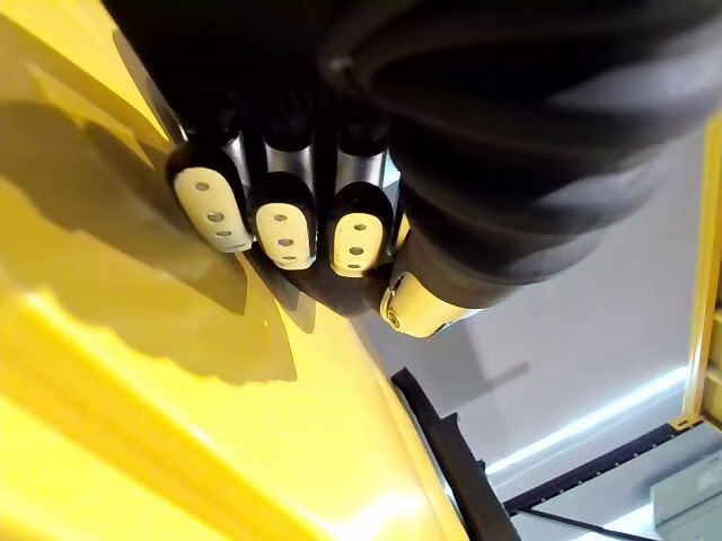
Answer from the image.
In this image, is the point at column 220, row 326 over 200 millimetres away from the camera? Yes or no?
No.
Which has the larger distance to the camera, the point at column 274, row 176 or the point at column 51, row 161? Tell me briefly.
The more distant is the point at column 274, row 176.
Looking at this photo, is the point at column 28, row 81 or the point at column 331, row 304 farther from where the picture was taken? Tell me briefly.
The point at column 331, row 304 is deeper.
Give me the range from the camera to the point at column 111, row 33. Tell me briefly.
Looks like 155 millimetres.
